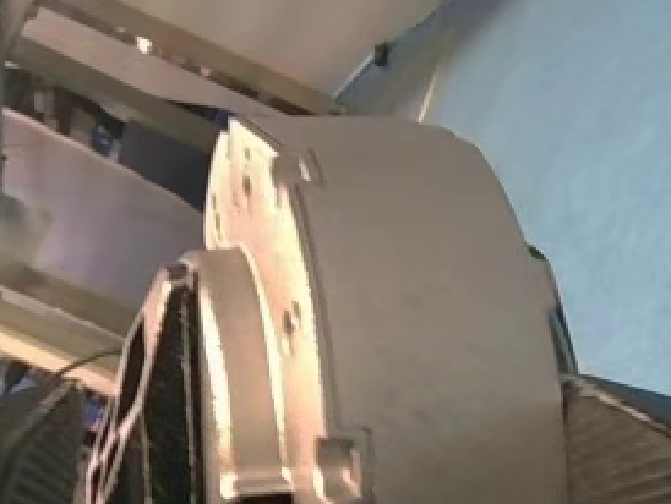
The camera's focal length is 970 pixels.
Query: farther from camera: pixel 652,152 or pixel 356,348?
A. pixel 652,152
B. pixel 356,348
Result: A
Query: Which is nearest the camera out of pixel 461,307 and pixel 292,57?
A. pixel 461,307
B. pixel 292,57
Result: A
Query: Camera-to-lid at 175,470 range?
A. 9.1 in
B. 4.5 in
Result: B
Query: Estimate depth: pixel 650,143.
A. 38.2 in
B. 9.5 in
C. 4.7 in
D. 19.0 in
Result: D
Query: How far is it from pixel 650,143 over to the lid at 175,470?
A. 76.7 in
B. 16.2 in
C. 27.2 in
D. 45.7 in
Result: B
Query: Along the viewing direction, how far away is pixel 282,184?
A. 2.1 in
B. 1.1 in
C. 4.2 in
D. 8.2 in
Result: C
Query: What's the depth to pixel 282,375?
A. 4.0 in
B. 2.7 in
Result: A
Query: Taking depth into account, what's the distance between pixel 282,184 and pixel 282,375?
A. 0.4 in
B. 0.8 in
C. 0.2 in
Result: B
